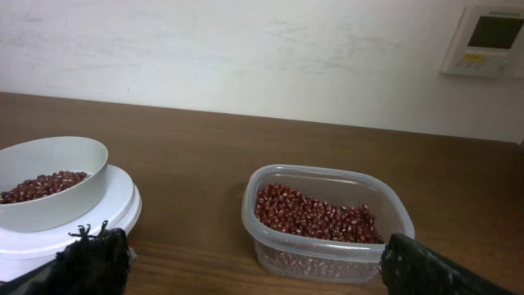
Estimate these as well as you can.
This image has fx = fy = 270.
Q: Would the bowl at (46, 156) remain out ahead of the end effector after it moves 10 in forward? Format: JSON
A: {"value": false}
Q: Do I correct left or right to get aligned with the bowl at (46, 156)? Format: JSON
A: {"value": "left"}
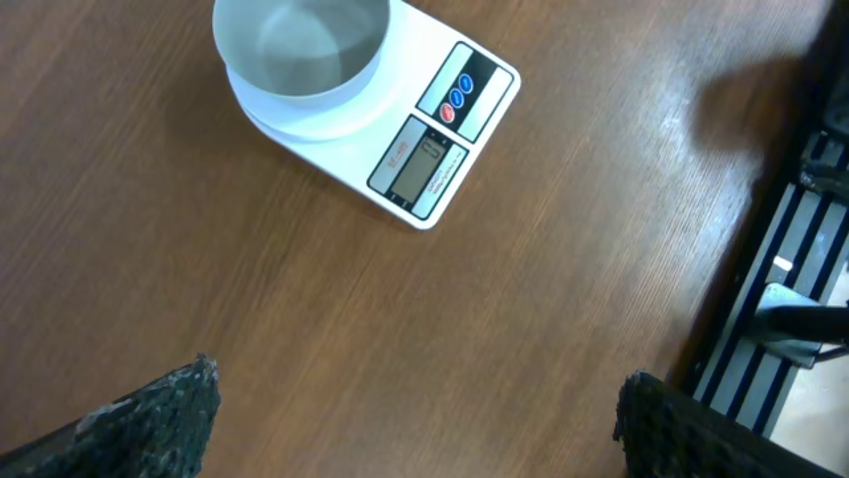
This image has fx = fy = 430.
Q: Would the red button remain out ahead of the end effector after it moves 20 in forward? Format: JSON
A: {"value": false}
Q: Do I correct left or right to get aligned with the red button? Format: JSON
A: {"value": "right"}
